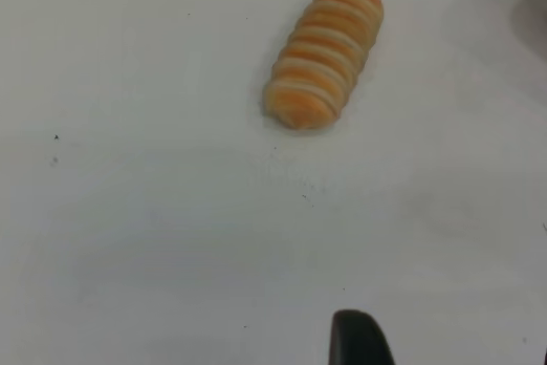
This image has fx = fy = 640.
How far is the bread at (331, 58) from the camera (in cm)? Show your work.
True size ≈ 6.3 cm
Edge pixels: (289, 37), (358, 71)
Apparent size = √((358 - 289)² + (71 - 37)²) = 77 px
Depth = focal length · true size / apparent size = 640 · 6.3 / 77 = 52.4 cm
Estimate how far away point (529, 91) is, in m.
0.550
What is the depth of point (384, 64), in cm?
55.4
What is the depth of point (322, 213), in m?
0.482
